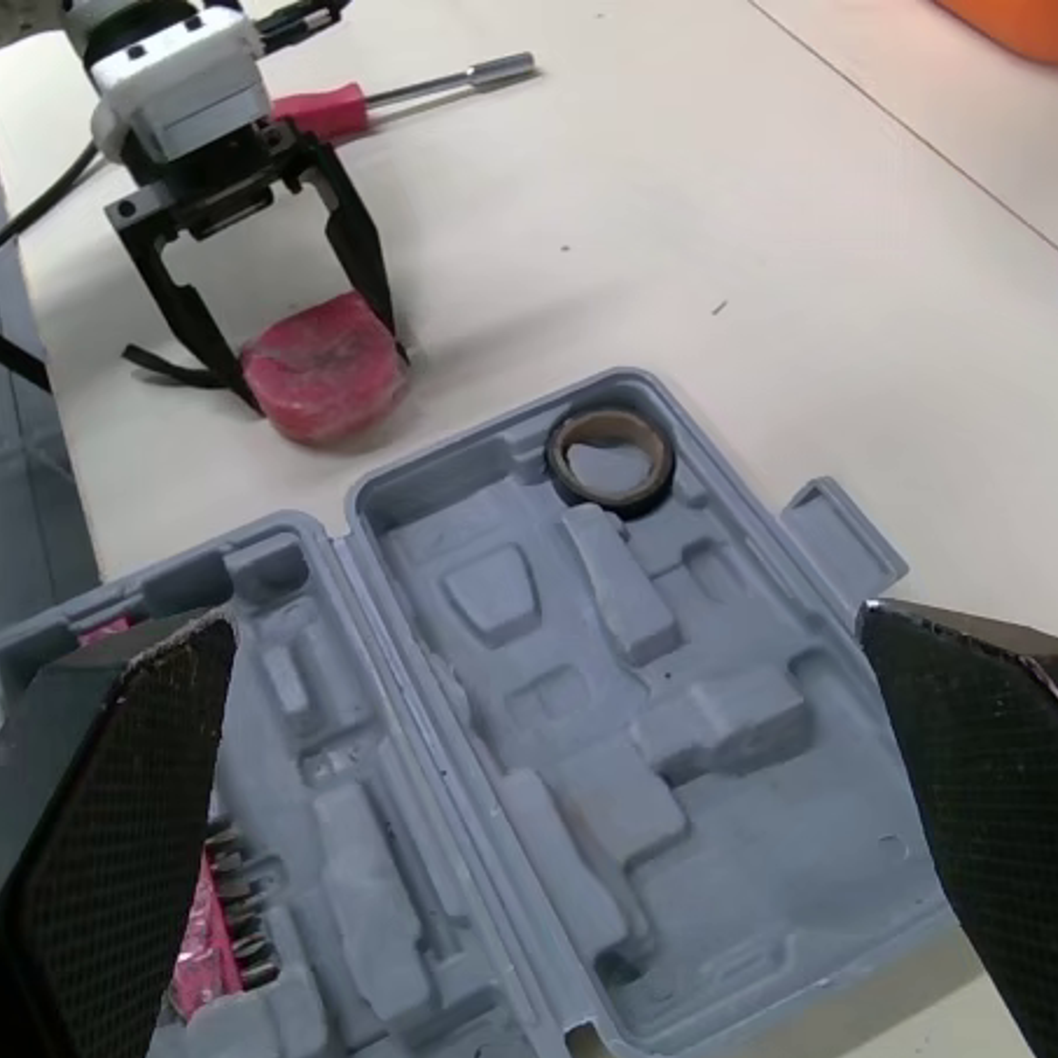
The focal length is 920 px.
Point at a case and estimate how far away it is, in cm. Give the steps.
Pixel: (564, 769)
Endpoints: (367, 480), (600, 1036)
Apparent size = sqrt((600 - 367)**2 + (1036 - 480)**2) = 603 px
Actual size ~ 18.4 cm
Depth = focal length * actual size / apparent size = 920 * 18.4 / 603 = 28.1 cm
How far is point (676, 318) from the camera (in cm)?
37.3
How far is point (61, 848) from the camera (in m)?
0.061
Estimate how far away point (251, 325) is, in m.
0.393
